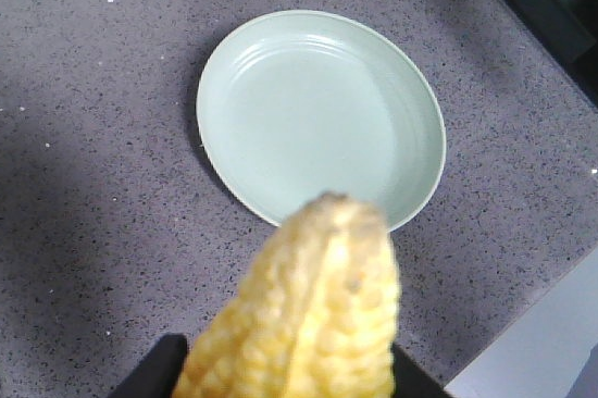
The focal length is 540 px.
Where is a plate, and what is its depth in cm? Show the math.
Location: (314, 107)
Endpoints: (197, 114), (443, 123)
Apparent size = sqrt((443 - 197)**2 + (123 - 114)**2) = 246 px
Actual size ~ 19.7 cm
Depth = focal length * actual size / apparent size = 540 * 19.7 / 246 = 43.2 cm
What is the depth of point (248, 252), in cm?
38.9
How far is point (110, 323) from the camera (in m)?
0.352
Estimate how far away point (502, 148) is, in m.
0.477
